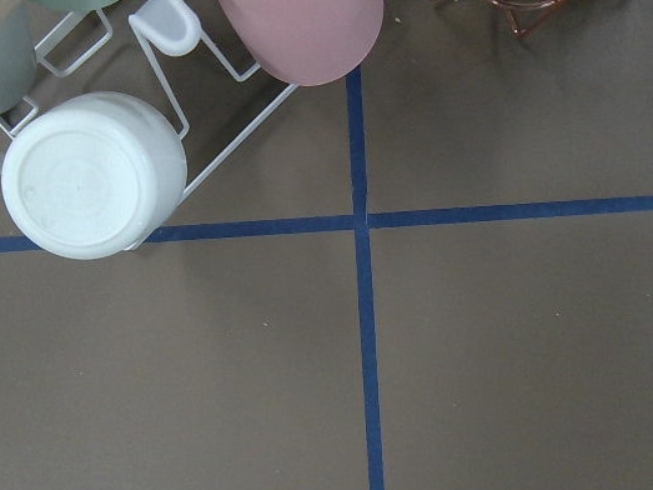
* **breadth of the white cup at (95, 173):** 2.3 inches
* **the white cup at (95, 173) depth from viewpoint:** 8.5 inches
